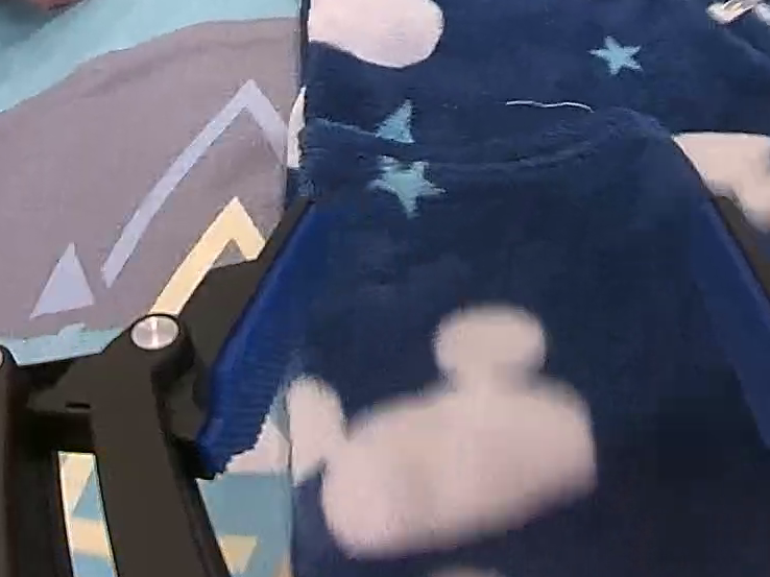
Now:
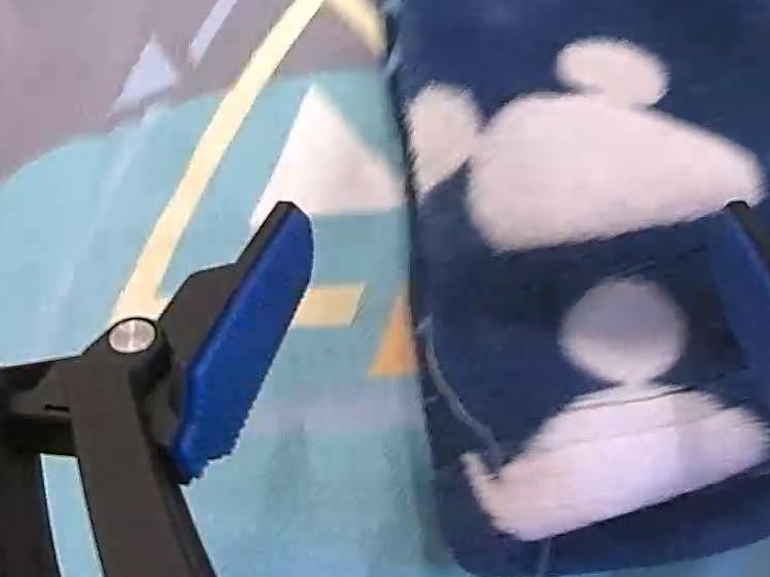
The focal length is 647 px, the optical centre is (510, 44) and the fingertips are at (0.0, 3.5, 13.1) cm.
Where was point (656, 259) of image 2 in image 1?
[512, 557]
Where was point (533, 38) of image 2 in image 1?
[418, 314]
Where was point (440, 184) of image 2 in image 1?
[307, 482]
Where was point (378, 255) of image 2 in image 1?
[267, 515]
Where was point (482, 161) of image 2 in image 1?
[341, 468]
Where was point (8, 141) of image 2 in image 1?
out of view
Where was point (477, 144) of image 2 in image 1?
[338, 451]
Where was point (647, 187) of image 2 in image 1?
[504, 491]
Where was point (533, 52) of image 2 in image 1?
[415, 337]
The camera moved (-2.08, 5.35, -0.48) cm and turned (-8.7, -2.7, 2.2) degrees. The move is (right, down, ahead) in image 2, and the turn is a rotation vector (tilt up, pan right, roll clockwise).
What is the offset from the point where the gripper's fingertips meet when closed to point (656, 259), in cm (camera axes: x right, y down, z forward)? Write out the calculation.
Match in image 1: (512, 557)
Lens distortion: too large to triangulate
Depth ≈ 13.4 cm
Right of the camera ≈ 3.2 cm
Down from the camera ≈ 4.7 cm
From the fingertips = (right, down, depth) - fingertips = (3.2, 4.7, 13.4) - (0.0, 3.5, 13.1) = (3.2, 1.2, 0.3) cm
Between the fingers? maybe
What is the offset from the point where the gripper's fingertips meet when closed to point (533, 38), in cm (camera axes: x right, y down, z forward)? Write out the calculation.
Match in image 1: (418, 314)
Lens distortion: too large to triangulate
Depth ≈ 18.7 cm
Right of the camera = (x - centre x) × depth / focal length = (533 - 510) × 18.7 / 647 = 0.7 cm
Down from the camera = (y - centre y) × depth / focal length = (38 - 44) × 18.7 / 647 = -0.2 cm
From the fingertips = (right, down, depth) - fingertips = (0.7, -0.2, 18.7) - (0.0, 3.5, 13.1) = (0.7, -3.7, 5.6) cm
Between the fingers? no
